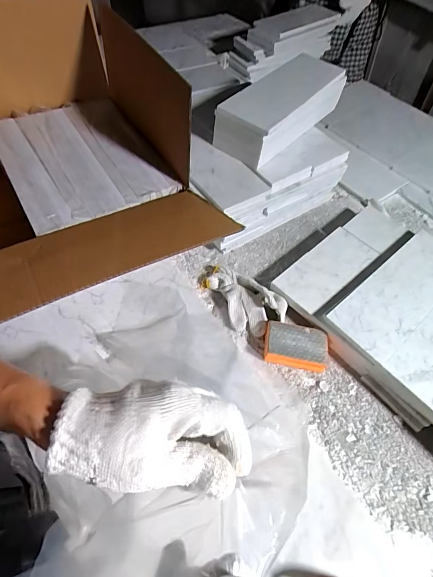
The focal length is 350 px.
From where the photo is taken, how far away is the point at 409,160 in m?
0.87

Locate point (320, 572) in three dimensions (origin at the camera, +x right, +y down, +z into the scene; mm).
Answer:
(117, 318, 389)

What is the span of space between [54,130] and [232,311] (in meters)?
0.47

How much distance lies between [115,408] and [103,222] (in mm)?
354

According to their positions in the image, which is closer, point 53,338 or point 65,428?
point 65,428

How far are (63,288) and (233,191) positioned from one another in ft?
1.07

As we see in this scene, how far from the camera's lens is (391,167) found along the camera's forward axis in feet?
2.79

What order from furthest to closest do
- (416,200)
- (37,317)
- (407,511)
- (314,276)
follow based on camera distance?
1. (416,200)
2. (314,276)
3. (37,317)
4. (407,511)

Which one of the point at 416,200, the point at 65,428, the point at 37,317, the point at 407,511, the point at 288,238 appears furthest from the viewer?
the point at 416,200

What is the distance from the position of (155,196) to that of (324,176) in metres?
0.33

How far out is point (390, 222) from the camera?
716 millimetres

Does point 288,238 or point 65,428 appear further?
point 288,238

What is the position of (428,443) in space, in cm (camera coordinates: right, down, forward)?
(30.1, 22.0, 49.3)

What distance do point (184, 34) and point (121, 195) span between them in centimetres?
109.0

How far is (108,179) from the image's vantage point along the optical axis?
1.893 feet

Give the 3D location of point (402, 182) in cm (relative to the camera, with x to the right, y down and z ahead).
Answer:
(44.4, -25.3, 82.8)

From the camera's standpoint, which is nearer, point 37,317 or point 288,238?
point 37,317

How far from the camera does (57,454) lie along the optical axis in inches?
8.34

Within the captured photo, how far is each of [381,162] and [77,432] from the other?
36.00 inches

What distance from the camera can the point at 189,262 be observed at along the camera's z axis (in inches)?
25.24

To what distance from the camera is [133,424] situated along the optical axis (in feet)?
0.71

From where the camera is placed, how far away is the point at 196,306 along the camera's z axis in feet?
1.89

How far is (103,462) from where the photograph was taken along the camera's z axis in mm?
209
